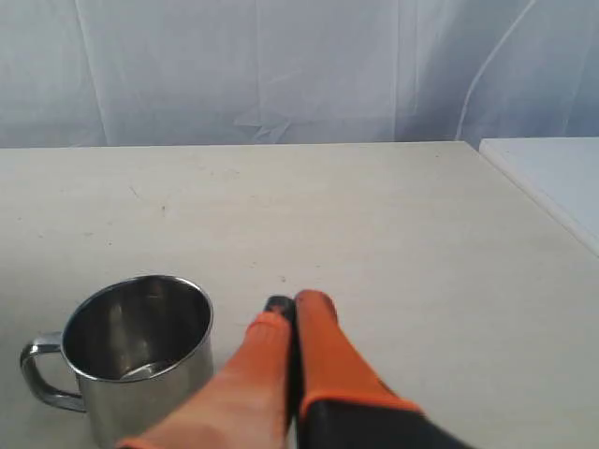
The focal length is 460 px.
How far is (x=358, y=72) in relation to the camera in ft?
2.307

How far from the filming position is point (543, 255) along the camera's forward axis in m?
0.479

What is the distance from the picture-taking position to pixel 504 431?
306 millimetres

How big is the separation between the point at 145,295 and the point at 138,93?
45.7 cm

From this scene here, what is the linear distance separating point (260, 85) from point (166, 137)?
6.64 inches

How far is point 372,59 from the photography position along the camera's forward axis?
2.282 ft

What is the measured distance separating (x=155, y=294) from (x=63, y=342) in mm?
64

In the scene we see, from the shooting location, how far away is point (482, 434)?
0.996 ft

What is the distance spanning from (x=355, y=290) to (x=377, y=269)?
0.131 feet

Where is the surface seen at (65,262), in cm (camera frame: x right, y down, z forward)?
(-22.4, 5.4, 44.9)

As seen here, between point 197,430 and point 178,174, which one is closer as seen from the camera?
point 197,430

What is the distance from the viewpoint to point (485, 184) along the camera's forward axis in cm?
61.4

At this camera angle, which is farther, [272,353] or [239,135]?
[239,135]

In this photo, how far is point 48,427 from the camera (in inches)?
11.78

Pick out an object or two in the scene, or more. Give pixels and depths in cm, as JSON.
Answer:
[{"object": "steel mug", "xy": [131, 352], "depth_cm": 32.2}, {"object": "pale table", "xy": [394, 215], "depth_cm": 54.0}]

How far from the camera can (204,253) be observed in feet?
1.525

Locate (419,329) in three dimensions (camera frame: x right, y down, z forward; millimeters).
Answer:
(100, 103, 383)

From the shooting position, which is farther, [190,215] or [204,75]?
[204,75]
